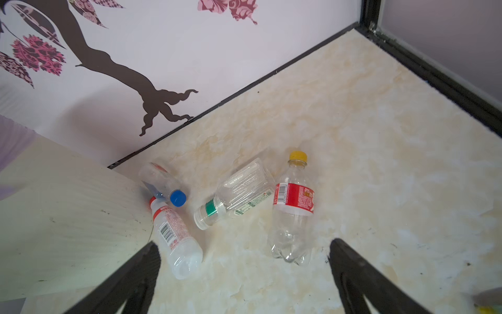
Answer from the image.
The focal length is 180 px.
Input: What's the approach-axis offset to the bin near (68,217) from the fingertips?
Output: Something like 145 millimetres.
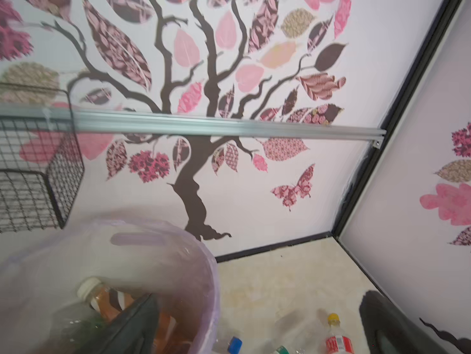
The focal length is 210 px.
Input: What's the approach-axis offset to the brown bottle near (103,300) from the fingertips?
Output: Something like 172 millimetres.
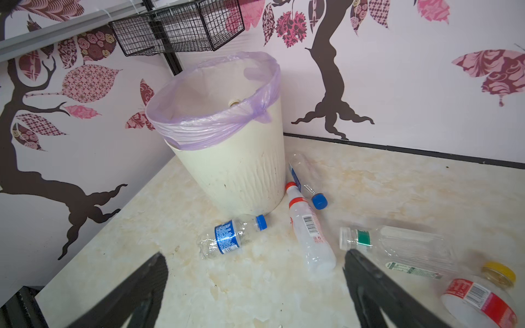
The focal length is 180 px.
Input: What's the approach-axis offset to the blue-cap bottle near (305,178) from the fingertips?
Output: Something like 319 millimetres.
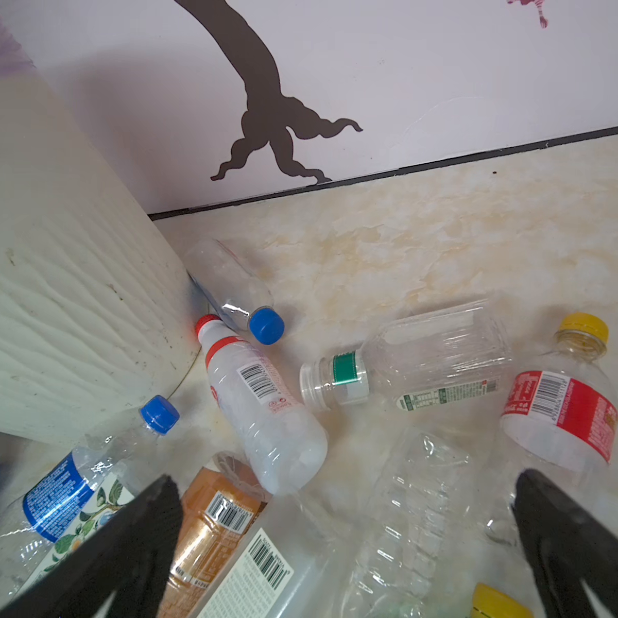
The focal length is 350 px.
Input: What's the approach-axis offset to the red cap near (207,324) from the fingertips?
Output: Something like 252 millimetres.
